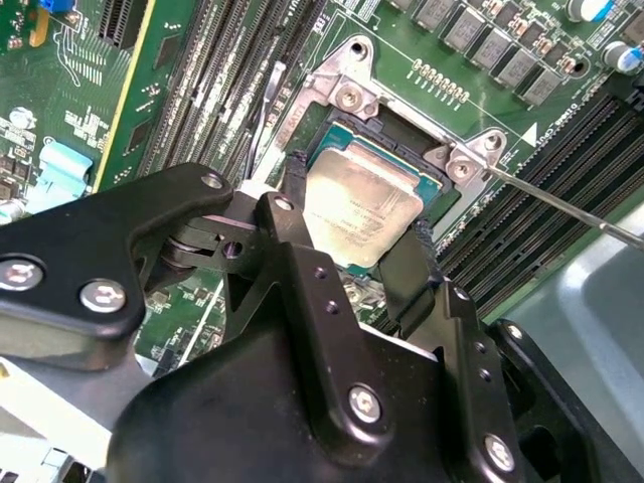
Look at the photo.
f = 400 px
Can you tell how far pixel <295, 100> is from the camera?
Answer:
Roughly 134 millimeters from the viewpoint.
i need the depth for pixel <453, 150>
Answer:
Depth: 135 millimeters.
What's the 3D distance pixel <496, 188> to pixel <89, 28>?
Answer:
They're about 150 millimeters apart.
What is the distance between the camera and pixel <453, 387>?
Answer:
Maybe 80 millimeters.
